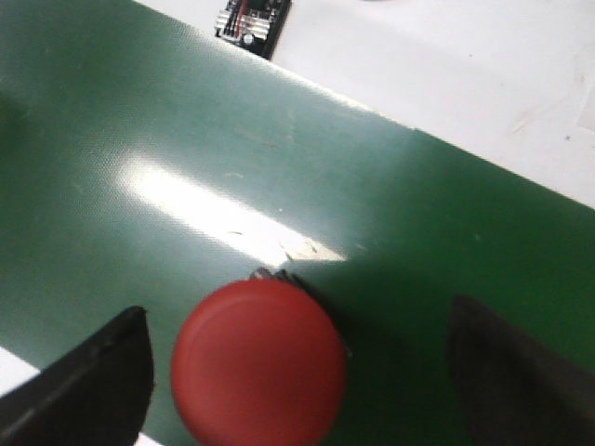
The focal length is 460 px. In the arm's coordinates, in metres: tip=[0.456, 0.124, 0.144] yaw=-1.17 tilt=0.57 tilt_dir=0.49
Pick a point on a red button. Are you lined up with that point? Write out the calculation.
Red button: pixel (258, 363)
Where the gripper would land: (306, 337)
Gap right in the picture ≈ -0.009 m
Gap up in the picture ≈ -0.004 m
Picture right, in the arm's axes = (cos(yaw), sin(yaw)) = (cos(-1.17), sin(-1.17)) = (0.390, -0.921)
Picture up, in the arm's axes = (-sin(yaw), cos(yaw)) = (0.921, 0.390)
Move = gap right × picture right + gap up × picture up = -0.009 × (0.390, -0.921) + (-0.004) × (0.921, 0.390) = (-0.007, 0.007) m
Goal = tip + move = (0.456, 0.124) + (-0.007, 0.007) = (0.449, 0.131) m
Distance to move = √((-0.007)² + 0.007²) = 0.010 m
Lined up (within 0.02 m)? 0.010 < 0.02, so yes
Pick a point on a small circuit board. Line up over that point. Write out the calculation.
Small circuit board: pixel (253, 19)
Where the gripper would land: (306, 337)
Gap right in the picture ≈ -0.032 m
Gap up in the picture ≈ 0.166 m
Picture right, in the arm's axes = (cos(yaw), sin(yaw)) = (cos(-1.17), sin(-1.17)) = (0.390, -0.921)
Picture up, in the arm's axes = (-sin(yaw), cos(yaw)) = (0.921, 0.390)
Move = gap right × picture right + gap up × picture up = -0.032 × (0.390, -0.921) + 0.166 × (0.921, 0.390) = (0.140, 0.094) m
Goal = tip + move = (0.456, 0.124) + (0.140, 0.094) = (0.596, 0.218) m
Distance to move = √(0.140² + 0.094²) = 0.169 m
Lined up already (within 0.02 m)? 0.169 ≥ 0.02, so no
